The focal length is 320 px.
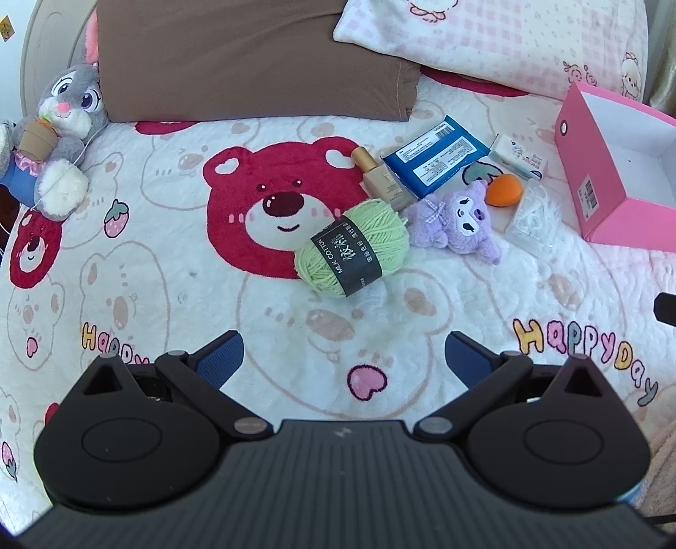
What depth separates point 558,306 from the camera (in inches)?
11.79

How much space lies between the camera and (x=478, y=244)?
0.322 meters

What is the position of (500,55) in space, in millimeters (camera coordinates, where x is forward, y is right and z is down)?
(373, 251, -322)

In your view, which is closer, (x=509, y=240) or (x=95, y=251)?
(x=509, y=240)

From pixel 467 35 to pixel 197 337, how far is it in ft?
1.800

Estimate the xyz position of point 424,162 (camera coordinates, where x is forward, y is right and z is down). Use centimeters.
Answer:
(38.9, 11.0, -12.7)

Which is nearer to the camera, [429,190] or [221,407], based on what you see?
[221,407]

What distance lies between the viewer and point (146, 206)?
0.438 m

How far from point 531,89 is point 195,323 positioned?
63.2 centimetres

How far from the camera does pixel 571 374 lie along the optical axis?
6.9 centimetres

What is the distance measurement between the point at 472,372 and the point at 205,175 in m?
0.455

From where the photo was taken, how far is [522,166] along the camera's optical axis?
36.2cm

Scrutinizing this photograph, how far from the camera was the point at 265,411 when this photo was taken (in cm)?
29.2

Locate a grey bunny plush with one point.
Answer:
(55, 134)

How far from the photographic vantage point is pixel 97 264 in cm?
40.5

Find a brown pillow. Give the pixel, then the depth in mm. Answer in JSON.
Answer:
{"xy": [254, 58], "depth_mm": 403}

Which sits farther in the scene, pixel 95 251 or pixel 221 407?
pixel 95 251

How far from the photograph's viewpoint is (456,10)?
32.0 cm

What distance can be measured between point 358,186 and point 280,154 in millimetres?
127

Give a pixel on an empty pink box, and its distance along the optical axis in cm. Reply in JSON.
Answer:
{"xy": [587, 177], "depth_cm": 30.2}
